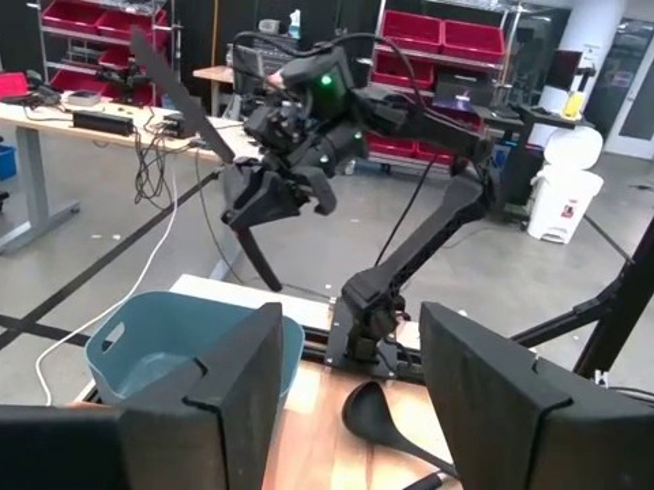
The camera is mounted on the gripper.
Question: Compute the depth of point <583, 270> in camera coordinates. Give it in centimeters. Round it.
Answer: 340

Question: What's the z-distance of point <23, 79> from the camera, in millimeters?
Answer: 2373

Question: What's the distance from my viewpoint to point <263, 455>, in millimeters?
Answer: 84

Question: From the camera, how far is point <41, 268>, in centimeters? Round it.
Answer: 237

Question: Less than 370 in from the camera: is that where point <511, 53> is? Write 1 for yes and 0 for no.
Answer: 1

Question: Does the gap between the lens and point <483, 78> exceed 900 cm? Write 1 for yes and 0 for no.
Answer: 0

